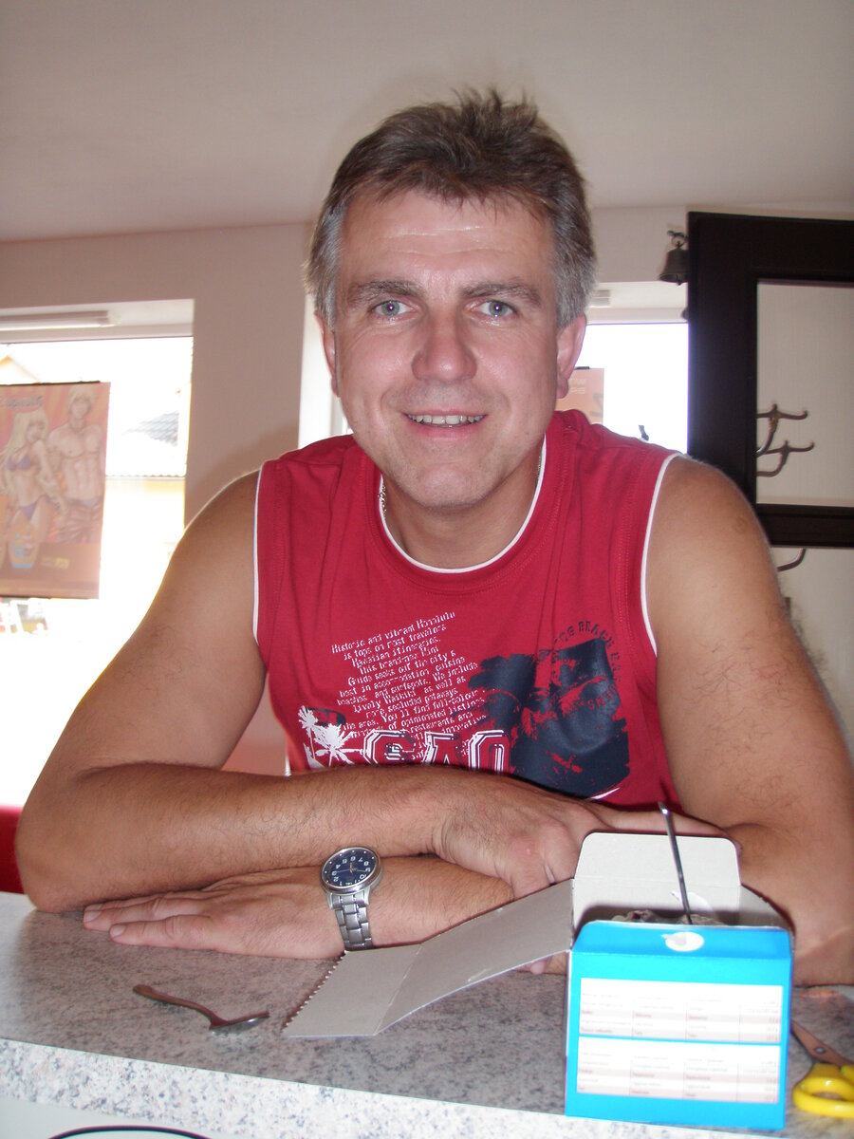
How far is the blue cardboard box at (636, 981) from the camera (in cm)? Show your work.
Edges: (285, 1025), (787, 1057)
Real size ≈ 25.0 cm
Size in the image = √((787 − 285)² + (1057 − 1025)²) = 503 px
Focal length ≈ 1250 px
Distance = focal length × real size / size in the image = 1250 × 25.0 / 503 = 62.1 cm
